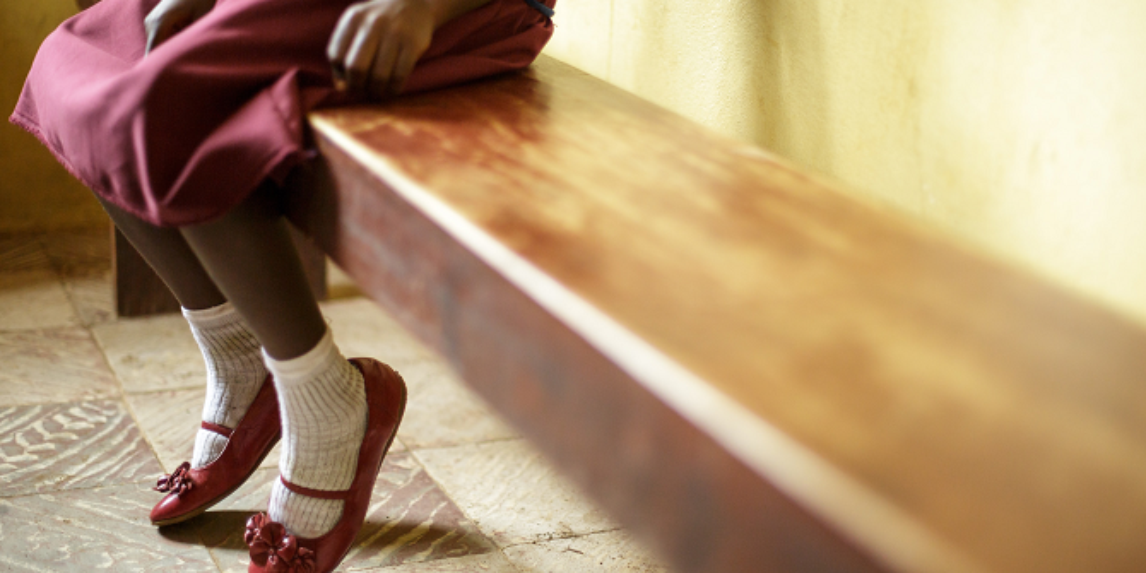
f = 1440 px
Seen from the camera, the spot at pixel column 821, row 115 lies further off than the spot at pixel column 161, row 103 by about 22.4 centimeters.
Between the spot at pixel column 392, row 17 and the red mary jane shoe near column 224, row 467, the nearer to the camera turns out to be the spot at pixel column 392, row 17.
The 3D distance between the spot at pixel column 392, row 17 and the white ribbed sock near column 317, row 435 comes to 35.2 centimeters.
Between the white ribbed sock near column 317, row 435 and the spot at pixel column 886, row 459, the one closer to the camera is the spot at pixel column 886, row 459.
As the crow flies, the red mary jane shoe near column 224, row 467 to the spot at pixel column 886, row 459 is 73.8 centimeters.
